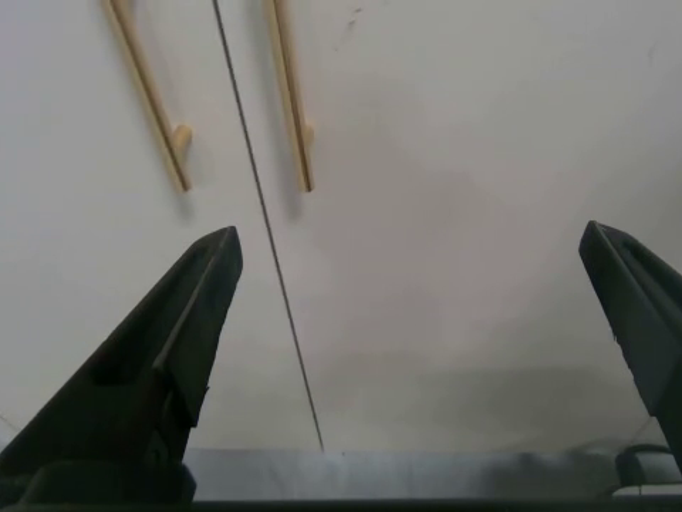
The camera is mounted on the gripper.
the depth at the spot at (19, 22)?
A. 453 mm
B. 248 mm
B.

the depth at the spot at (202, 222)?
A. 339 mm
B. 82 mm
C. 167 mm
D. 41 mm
A.

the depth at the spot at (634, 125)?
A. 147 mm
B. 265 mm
B.

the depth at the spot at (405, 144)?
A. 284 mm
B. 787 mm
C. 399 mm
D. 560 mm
A.

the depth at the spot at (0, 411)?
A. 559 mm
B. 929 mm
A.

